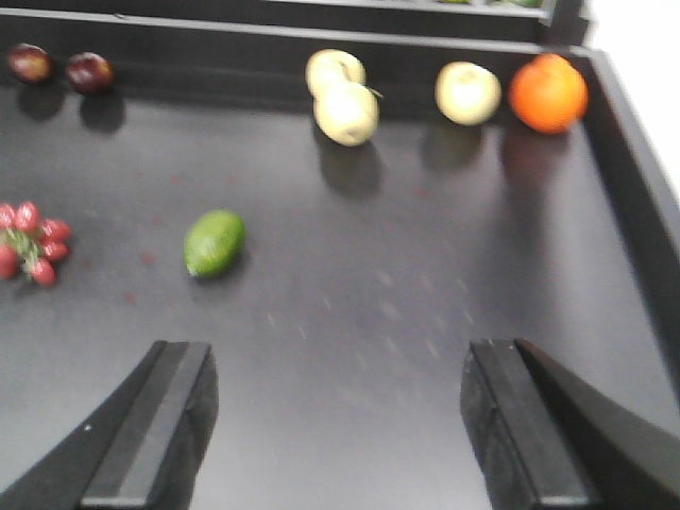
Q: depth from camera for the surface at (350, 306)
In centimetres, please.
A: ~54.6 centimetres
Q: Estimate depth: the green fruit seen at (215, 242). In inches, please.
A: ~21.6 inches
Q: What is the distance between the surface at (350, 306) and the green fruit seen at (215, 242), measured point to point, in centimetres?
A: ~15.6 centimetres
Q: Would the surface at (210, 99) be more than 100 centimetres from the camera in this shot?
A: no
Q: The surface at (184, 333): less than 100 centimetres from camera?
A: yes
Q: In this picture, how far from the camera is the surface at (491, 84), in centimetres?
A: ~74.5 centimetres
